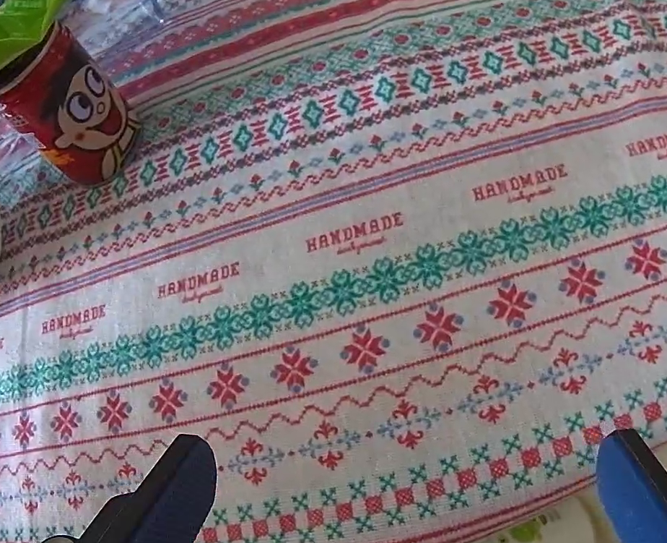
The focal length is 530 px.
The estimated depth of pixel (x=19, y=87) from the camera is 20.0 centimeters.
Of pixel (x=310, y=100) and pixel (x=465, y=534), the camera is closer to pixel (x=465, y=534).
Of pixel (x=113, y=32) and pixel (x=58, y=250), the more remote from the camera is pixel (x=113, y=32).
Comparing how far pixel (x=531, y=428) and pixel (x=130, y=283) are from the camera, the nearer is pixel (x=531, y=428).
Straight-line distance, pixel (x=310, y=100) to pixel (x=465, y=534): 20.3 centimeters.
